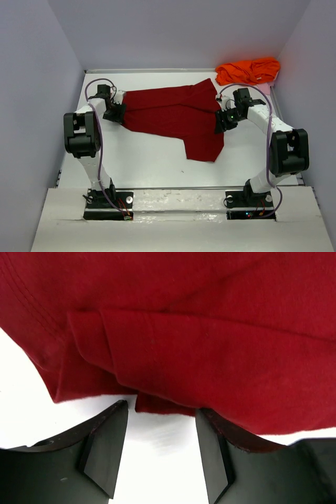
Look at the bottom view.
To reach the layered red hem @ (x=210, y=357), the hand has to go right.
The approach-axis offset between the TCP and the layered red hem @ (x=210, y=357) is 0.6 centimetres.
